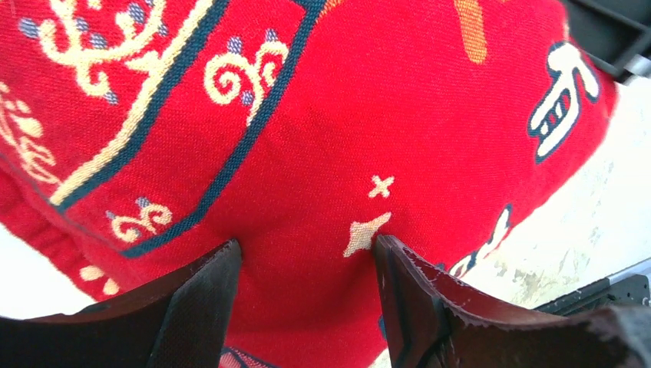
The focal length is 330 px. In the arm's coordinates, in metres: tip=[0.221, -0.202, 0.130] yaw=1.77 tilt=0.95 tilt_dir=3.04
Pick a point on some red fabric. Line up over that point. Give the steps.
Red fabric: pixel (322, 115)
Going straight down, the gripper lands at: (312, 240)
Offset right in the image: about -0.006 m (as if seen from straight overhead; perspective puts the point's pixel right of the landing spot)
Offset up in the image: about 0.050 m
Image right, in the arm's axes = (cos(yaw), sin(yaw)) = (cos(1.77), sin(1.77)) = (-0.198, 0.980)
Image up, in the arm's axes = (-sin(yaw), cos(yaw)) = (-0.980, -0.198)
Move = offset right * image right + offset up * image up = -0.006 * (-0.198, 0.980) + 0.050 * (-0.980, -0.198) = (-0.048, -0.016) m
Target = tip + move = (0.221, -0.202) + (-0.048, -0.016) = (0.173, -0.218) m
Distance to move = sqrt((-0.048)^2 + (-0.016)^2) = 0.051 m
Lined up to begin with (within 0.02 m)? 0.051 >= 0.02, so no
